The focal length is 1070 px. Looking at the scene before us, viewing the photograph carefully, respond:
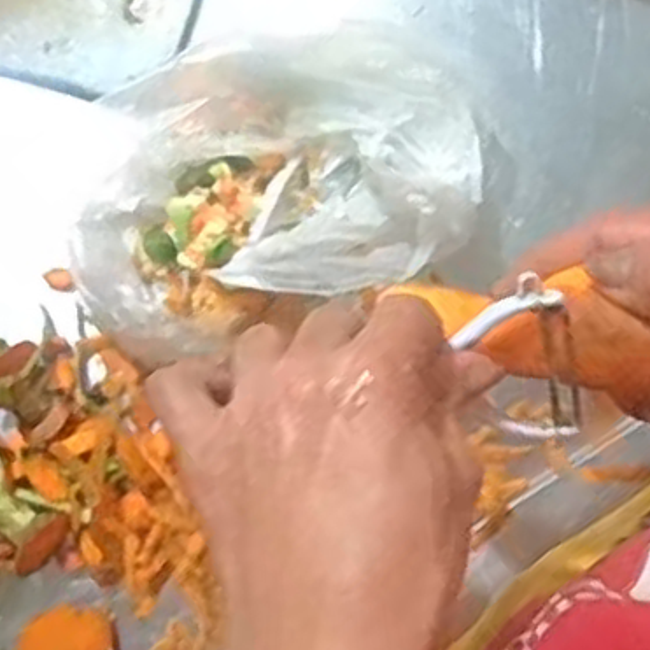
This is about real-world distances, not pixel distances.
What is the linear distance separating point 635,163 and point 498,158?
75 mm

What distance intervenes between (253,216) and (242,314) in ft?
0.16

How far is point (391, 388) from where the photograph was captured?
31.7 cm

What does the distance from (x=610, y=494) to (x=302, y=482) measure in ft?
0.91

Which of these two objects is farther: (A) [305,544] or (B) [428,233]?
(B) [428,233]

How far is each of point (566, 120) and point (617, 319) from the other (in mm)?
246

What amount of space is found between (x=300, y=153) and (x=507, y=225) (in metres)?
0.12

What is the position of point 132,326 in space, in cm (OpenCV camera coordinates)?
(-9.3, 0.1, 51.9)

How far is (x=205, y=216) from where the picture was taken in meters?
0.54

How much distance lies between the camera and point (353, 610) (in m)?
0.30

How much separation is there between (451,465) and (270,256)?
224 mm

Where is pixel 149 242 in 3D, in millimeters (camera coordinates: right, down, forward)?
(-88, -42, 542)

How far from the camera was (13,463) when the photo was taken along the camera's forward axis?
53.6 cm

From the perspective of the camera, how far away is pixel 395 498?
0.31 metres

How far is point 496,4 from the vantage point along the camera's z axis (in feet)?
1.94

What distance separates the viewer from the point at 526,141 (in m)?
0.58

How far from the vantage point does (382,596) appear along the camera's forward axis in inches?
11.79

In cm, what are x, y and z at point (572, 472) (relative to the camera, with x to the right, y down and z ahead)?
(12.3, 7.3, 53.6)

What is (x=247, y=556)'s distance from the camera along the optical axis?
1.037ft
